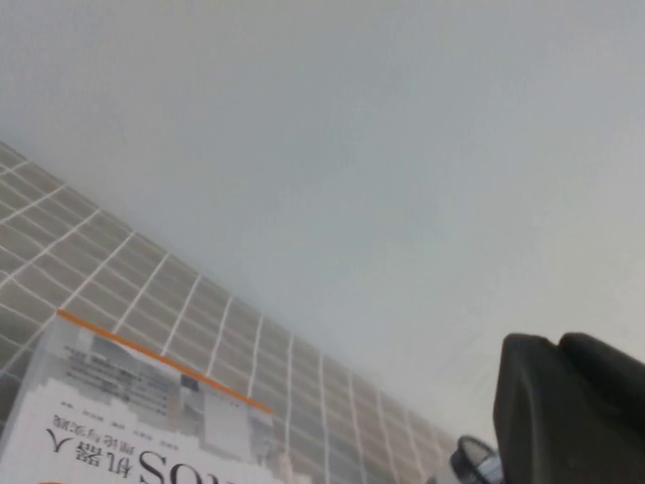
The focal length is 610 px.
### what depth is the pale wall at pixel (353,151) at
about 29.3 in

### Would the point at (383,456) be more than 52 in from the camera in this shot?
nope

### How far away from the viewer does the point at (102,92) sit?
about 28.9 in

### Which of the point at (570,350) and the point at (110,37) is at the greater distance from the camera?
the point at (110,37)

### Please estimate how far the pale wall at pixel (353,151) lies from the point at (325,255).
about 5.6 in

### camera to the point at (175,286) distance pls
about 28.9 in

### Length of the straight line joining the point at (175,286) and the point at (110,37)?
about 11.8 in

